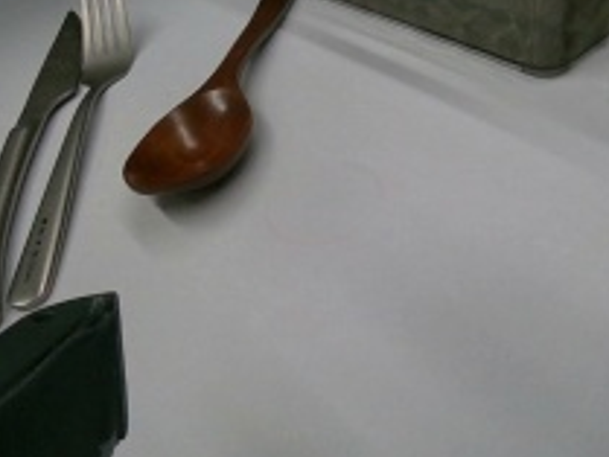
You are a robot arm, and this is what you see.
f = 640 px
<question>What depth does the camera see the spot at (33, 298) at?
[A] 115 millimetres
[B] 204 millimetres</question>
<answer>B</answer>
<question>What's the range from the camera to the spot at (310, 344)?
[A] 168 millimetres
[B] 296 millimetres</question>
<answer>A</answer>
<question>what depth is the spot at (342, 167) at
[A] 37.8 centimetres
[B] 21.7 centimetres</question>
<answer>B</answer>
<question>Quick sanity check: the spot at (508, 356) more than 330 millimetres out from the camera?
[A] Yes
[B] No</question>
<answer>B</answer>
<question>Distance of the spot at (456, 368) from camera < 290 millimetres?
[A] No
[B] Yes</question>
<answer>B</answer>
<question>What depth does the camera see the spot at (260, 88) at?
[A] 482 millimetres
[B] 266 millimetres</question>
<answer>B</answer>
